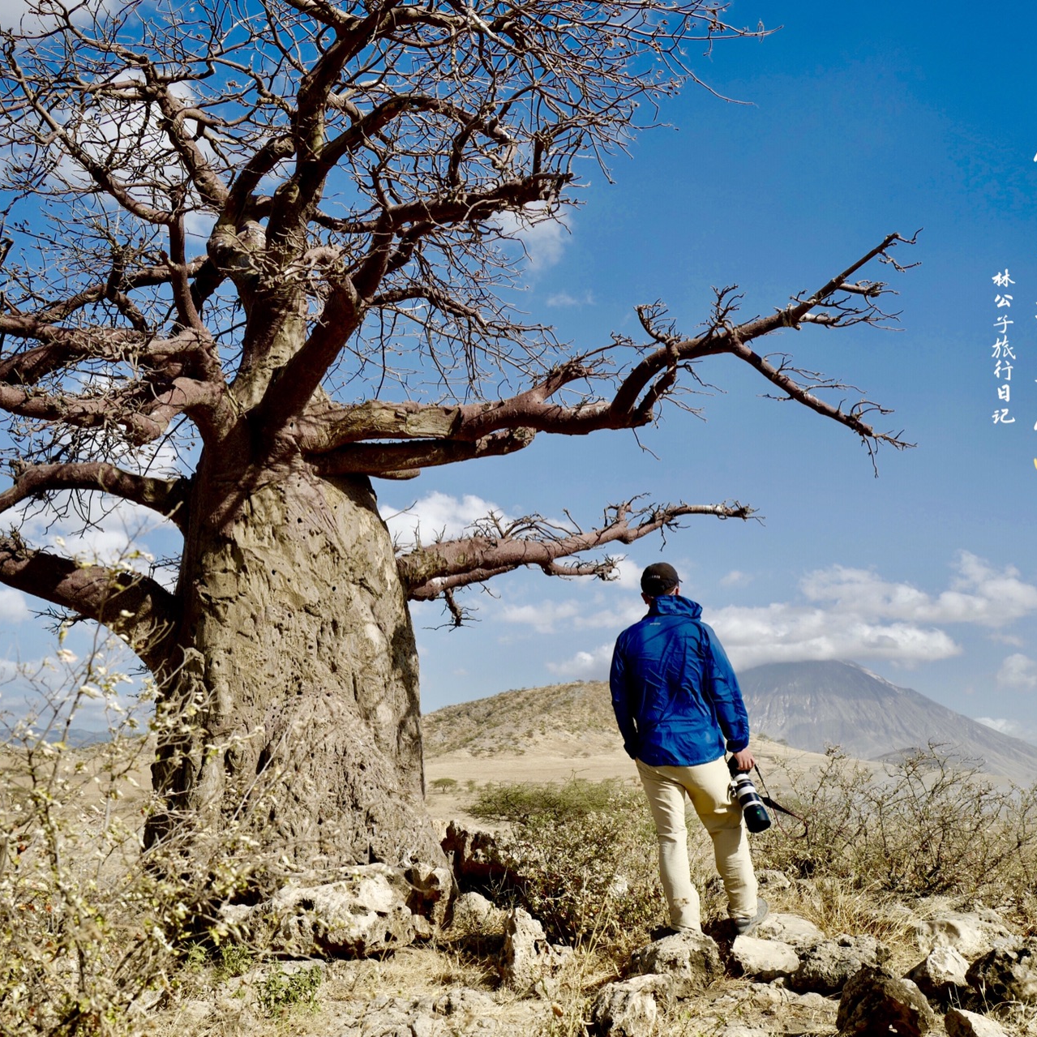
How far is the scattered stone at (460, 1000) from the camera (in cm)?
421.5
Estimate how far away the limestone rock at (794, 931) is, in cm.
517.6
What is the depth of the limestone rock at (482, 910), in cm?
534.0
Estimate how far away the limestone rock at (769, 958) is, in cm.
457.4
